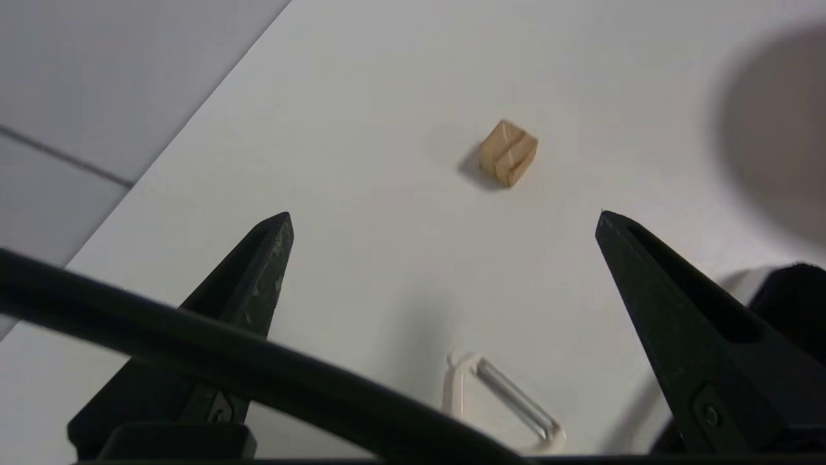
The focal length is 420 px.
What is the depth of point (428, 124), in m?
0.280
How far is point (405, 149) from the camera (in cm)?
27.9
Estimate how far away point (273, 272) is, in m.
0.102
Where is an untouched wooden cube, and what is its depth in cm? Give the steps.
Location: (508, 146)
Endpoints: (490, 174), (523, 130)
Size in pixels = sqrt((523 - 490)^2 + (174 - 130)^2) = 55 px
Physical size ≈ 3.1 cm
Depth = focal length * physical size / size in pixels = 420 * 3.1 / 55 = 23.7 cm
